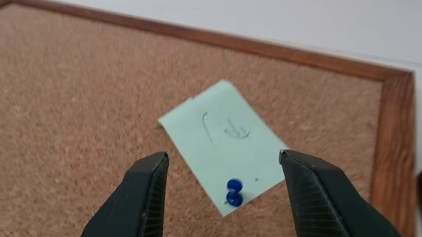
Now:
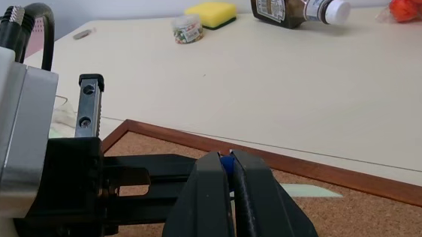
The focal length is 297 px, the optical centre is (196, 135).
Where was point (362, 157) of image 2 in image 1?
[247, 32]
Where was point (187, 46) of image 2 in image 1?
out of view
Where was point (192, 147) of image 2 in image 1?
[79, 17]
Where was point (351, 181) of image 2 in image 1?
[227, 42]
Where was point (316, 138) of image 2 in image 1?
[209, 18]
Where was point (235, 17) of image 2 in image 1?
out of view
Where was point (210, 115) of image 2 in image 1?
out of view
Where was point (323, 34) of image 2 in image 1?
out of view
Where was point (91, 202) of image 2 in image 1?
moved
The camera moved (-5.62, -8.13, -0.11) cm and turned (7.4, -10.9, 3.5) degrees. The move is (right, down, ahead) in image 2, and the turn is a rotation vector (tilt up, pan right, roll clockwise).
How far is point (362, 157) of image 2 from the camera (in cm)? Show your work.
Same point in image 1: (247, 32)
Lens distortion: small
Without the rotation = (247, 32) rotated by (-7.4, 10.9, -3.5) degrees = (299, 65)
Shift in y = 65 − 157 = -92 px
Pixels from centre = 65 − 135 = -70 px
Depth = (focal length × move down − pixels from centre × move ahead) ÷ shift = (297 × (-8.13) − (-70) × (-0.11)) ÷ (-92) = (-2414.61 − 7.7) ÷ (-92) = -2422.31 ÷ (-92) = 26.3 cm
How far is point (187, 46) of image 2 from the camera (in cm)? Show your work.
Same point in image 1: out of view, so can't triangulate
Depth ≈ 55.8 cm
